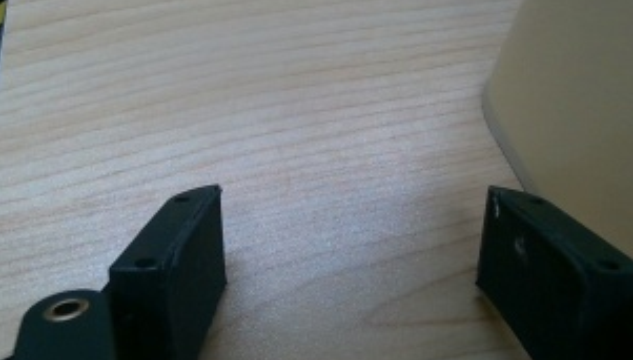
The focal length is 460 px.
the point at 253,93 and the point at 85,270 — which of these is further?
the point at 253,93

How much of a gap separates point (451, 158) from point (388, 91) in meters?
0.029

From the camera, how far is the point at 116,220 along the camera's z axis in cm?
11.2

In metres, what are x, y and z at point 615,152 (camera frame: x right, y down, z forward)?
(0.064, -0.006, 0.098)

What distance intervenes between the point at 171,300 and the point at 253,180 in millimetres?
57

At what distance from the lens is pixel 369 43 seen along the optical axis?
152 millimetres

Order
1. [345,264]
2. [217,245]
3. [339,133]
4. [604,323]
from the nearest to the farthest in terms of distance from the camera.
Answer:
[604,323], [217,245], [345,264], [339,133]

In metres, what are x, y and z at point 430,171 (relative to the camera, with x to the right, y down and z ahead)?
(0.031, -0.002, 0.126)

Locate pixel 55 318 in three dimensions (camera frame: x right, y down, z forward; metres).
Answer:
(-0.036, 0.019, 0.062)

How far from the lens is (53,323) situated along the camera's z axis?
0.060 meters

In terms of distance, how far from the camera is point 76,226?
0.110m

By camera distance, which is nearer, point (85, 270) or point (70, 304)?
point (70, 304)

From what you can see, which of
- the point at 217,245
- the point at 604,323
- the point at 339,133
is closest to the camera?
the point at 604,323

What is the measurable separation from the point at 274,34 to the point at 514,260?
106mm

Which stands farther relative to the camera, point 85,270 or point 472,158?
point 472,158

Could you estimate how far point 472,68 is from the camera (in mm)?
149

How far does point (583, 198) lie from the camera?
3.94 inches

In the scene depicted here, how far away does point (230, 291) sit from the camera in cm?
10.4

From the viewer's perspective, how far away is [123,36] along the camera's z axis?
0.147 m

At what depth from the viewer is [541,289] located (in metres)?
0.073

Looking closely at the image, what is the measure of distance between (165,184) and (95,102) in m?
0.037

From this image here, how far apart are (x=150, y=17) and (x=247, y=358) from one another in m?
0.116
